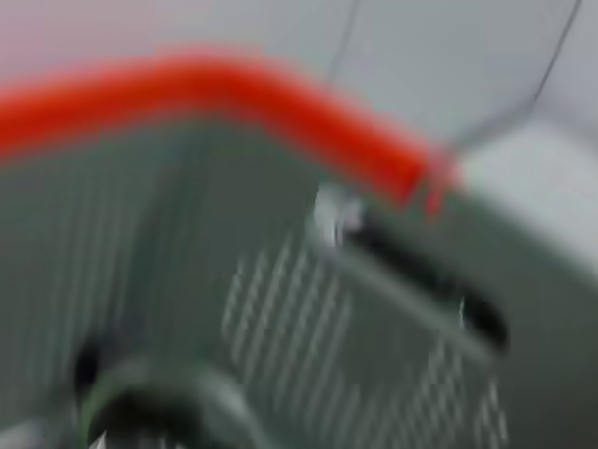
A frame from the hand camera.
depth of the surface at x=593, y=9 Approximately 97 cm.
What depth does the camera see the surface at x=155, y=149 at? Approximately 49 cm.
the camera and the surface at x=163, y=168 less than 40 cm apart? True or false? False.
